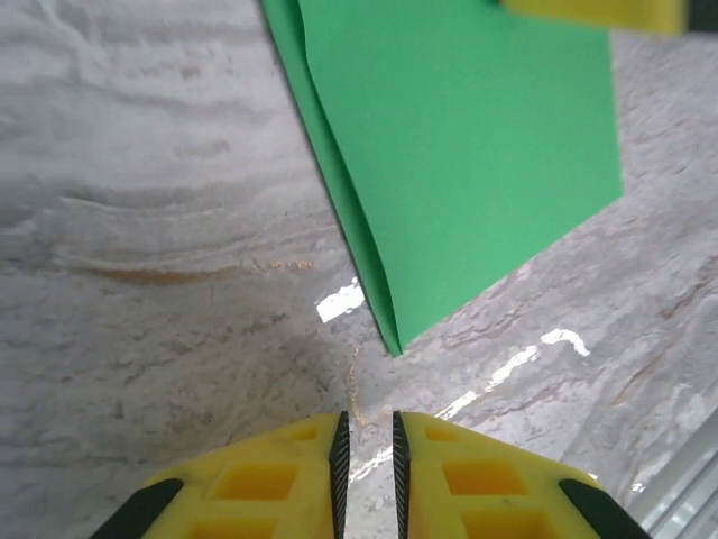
> How far is the green sheet at (460, 117) from the end effector fingertips (m)?
0.073
